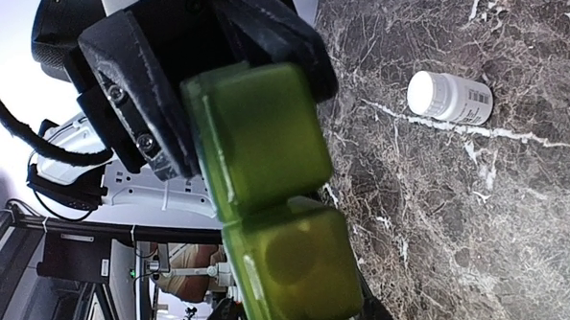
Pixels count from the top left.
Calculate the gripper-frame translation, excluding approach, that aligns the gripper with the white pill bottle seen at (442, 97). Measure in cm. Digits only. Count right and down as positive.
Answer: [9.0, -3.3]
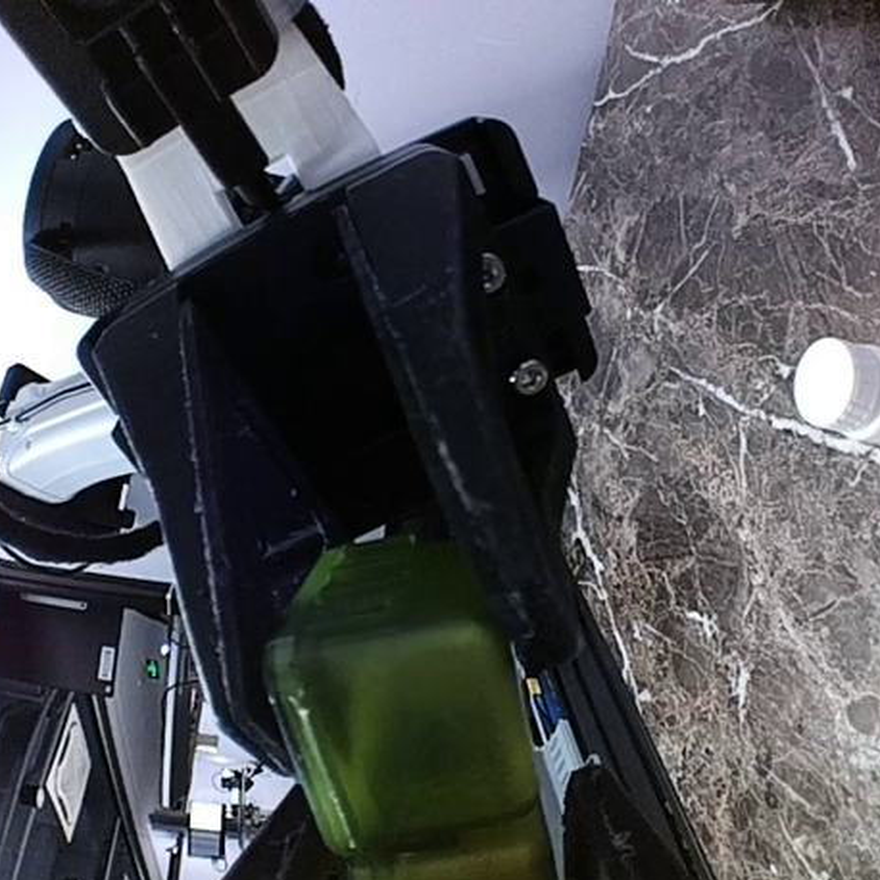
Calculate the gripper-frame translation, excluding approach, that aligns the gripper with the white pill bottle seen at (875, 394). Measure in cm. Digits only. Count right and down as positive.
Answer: [12.9, -3.1]
